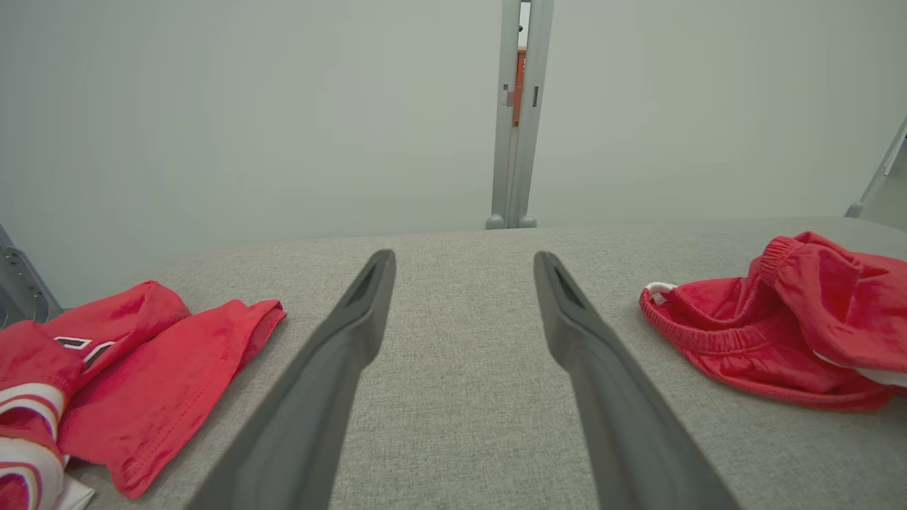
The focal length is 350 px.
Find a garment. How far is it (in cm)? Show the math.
Location: (751, 338)
Opposite edges: (754, 392), (792, 240)
Span in the image = sqrt((792 - 754)^2 + (392 - 240)^2) = 157 px
True span: about 10.2 cm
Distance = focal length * true span / span in the image = 350 * 10.2 / 157 = 22.7 cm
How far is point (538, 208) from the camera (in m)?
0.745
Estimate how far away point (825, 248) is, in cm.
20.7
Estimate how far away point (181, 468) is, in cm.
18.1
